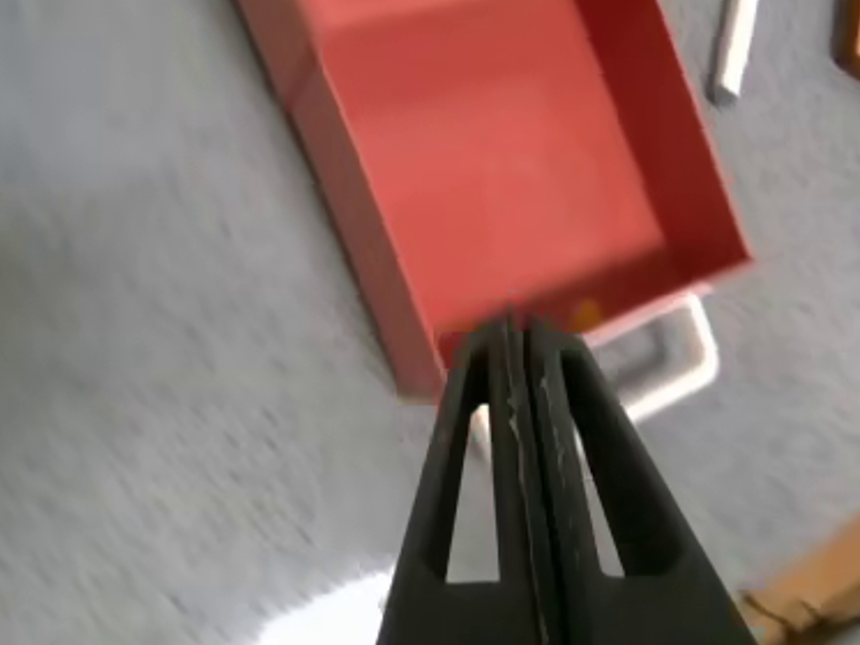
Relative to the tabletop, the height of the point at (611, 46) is 0.024 m.
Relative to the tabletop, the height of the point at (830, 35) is 0.000 m.
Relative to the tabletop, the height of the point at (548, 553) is 0.279 m.
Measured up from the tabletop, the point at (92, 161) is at 0.000 m.
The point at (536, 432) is 0.267 m above the tabletop.
